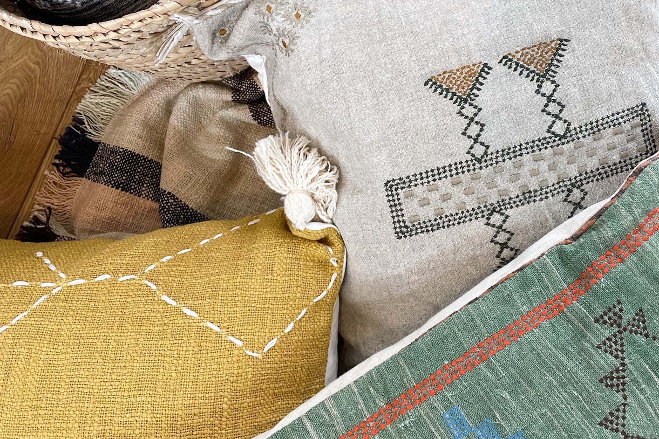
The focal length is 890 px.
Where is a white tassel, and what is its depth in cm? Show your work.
Pixel: (297, 177)
Opposite edges: (264, 137), (332, 219)
Span in pixels = √((332 − 264)² + (219 − 137)²) = 107 px
Real span ≈ 8.2 cm
Depth = focal length × real span ÷ span in pixels = 890 × 8.2 ÷ 107 = 68.2 cm
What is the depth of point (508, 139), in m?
0.678
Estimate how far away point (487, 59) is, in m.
0.681
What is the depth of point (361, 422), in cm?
59.7
